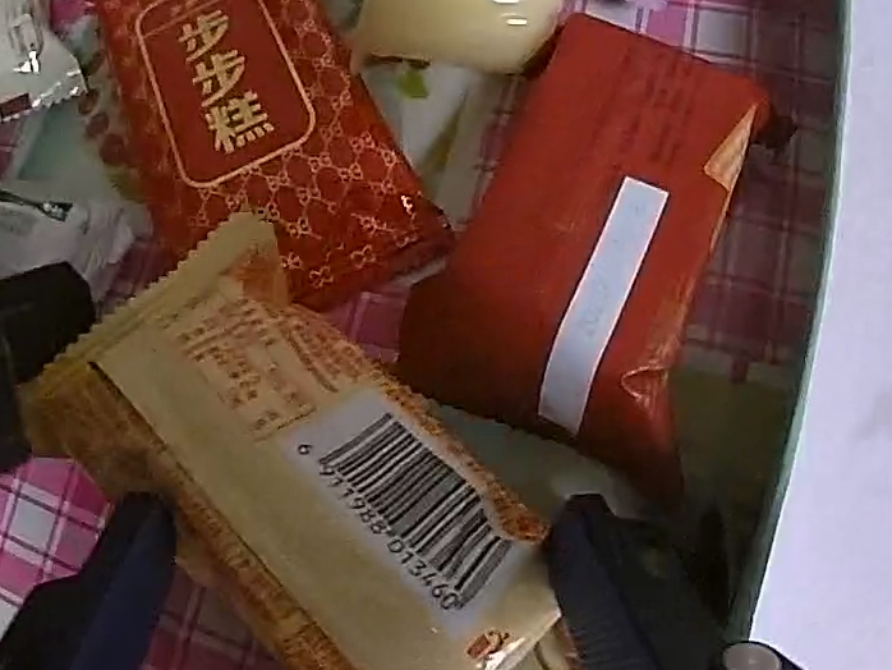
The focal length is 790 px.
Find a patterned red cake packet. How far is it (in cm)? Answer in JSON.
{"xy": [256, 111], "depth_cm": 17.0}
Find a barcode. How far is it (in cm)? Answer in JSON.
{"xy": [417, 503], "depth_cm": 11.7}
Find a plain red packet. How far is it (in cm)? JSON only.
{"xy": [583, 246], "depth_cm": 12.7}
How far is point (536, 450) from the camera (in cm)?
14.2
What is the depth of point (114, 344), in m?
0.125
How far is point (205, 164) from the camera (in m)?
0.169
